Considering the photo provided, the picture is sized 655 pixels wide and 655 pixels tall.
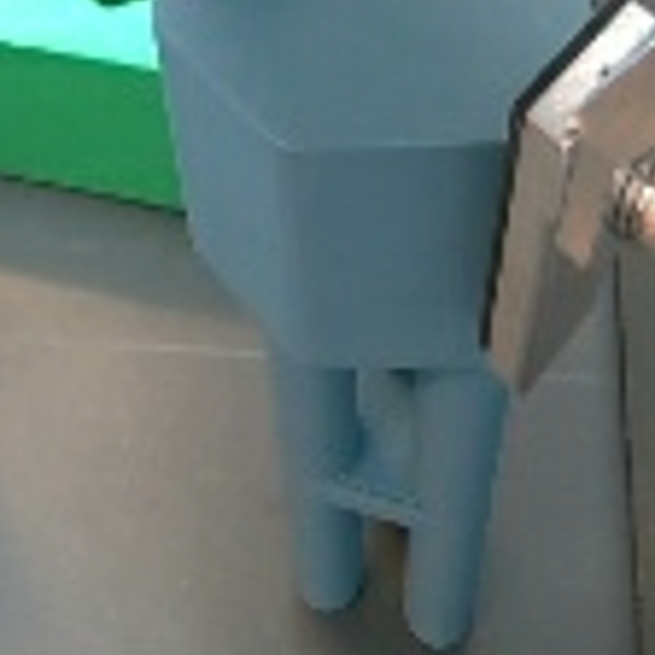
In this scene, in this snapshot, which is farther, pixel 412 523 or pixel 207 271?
pixel 207 271

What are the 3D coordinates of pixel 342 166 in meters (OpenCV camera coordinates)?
(0.002, -0.018, 0.135)

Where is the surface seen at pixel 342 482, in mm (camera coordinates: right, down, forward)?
(4, 28, 219)

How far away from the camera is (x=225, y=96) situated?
141 mm

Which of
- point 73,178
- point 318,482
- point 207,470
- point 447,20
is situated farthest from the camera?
point 73,178

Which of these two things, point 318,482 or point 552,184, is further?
point 318,482

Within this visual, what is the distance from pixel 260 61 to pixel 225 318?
0.520 ft

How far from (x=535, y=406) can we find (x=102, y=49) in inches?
6.12

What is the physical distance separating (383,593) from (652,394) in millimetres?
89

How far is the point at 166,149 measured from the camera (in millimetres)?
297

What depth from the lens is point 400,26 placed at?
144mm

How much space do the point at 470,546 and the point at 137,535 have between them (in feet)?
0.33

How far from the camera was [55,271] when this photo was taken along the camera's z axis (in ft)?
1.00

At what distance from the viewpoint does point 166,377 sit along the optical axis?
28.7 cm

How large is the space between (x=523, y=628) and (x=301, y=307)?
0.416 feet

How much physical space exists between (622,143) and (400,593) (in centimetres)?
16.3

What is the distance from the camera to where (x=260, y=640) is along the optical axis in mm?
248

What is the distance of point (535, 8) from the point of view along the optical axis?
0.14m

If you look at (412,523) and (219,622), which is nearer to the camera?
(412,523)

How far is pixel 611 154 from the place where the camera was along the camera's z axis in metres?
0.11

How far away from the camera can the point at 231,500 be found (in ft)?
0.88

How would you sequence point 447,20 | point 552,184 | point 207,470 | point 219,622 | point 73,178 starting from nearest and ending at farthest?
point 552,184 → point 447,20 → point 219,622 → point 207,470 → point 73,178

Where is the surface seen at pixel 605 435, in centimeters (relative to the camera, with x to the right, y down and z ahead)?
(8.3, 2.4, 27.3)
